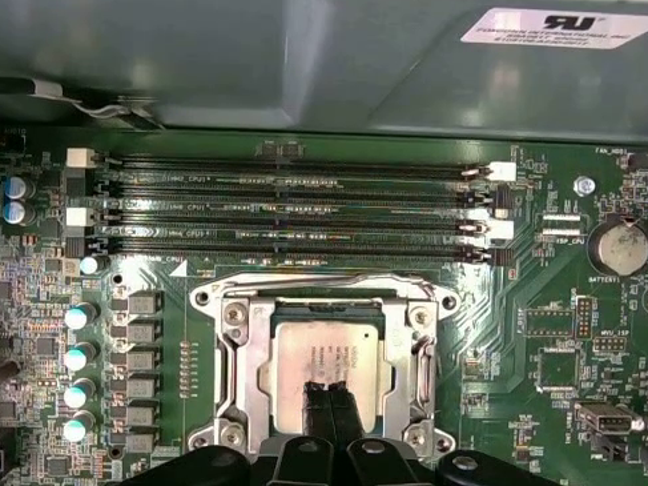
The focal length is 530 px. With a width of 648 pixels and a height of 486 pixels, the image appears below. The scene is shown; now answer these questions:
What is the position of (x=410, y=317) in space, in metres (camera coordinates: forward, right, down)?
(0.202, 0.033, 0.028)

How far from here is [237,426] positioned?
199mm

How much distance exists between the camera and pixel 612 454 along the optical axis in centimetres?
20.9

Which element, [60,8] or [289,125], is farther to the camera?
[289,125]

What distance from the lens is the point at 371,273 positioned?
20.5cm

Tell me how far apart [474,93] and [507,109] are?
0.02 metres

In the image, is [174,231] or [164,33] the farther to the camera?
[174,231]

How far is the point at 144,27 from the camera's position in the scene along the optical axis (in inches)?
4.19

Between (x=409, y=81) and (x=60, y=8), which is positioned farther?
(x=409, y=81)

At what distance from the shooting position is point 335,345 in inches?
7.83

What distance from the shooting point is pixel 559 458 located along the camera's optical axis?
217 mm

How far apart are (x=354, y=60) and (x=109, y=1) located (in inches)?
2.03

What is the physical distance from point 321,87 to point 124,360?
5.06 inches

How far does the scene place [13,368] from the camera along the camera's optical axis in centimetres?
19.3

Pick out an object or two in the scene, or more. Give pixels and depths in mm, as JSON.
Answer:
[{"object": "socket", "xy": [327, 364], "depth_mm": 199}]

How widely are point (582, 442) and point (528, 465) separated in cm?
2.4

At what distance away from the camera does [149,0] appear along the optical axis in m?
0.09

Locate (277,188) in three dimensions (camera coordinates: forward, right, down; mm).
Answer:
(200, -18, -21)
